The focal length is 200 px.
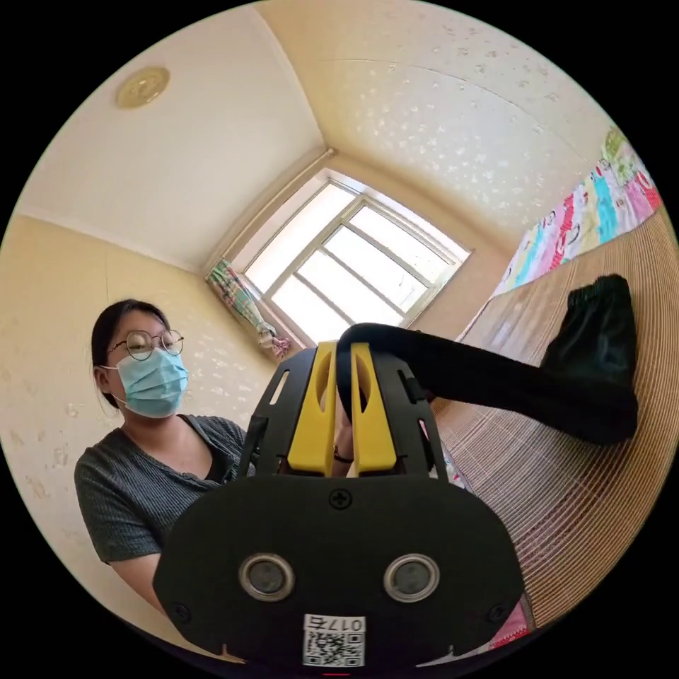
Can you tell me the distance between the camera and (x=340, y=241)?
2.117 m

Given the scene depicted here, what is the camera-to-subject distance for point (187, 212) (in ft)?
5.089

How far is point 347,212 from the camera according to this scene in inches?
81.79

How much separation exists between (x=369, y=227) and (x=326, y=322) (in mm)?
1210

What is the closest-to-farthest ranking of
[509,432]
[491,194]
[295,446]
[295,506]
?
[295,506] < [295,446] < [509,432] < [491,194]

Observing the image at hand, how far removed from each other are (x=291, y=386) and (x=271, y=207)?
9.455 feet

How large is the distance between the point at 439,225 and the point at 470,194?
0.472 metres

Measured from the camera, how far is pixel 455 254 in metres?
1.748

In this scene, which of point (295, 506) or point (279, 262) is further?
point (279, 262)

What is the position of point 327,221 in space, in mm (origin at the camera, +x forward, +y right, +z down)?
(2167, -168, -1555)

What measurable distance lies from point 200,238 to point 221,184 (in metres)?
0.728

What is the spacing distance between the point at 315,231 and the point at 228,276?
4.026ft

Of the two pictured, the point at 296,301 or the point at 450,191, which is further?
the point at 296,301

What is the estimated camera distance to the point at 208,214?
1.760 metres

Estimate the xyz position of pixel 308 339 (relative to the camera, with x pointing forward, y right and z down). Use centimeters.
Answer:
(209.1, -34.7, -8.6)

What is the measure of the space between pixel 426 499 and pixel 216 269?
9.923ft

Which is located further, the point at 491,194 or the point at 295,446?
the point at 491,194

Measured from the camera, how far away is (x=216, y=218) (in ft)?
6.196

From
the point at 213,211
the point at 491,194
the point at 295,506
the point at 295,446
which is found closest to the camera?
the point at 295,506

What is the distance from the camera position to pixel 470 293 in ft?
5.022

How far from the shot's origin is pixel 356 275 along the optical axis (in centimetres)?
204.4

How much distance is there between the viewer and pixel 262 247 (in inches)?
95.08

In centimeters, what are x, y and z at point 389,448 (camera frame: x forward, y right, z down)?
(6.3, 1.7, 3.5)
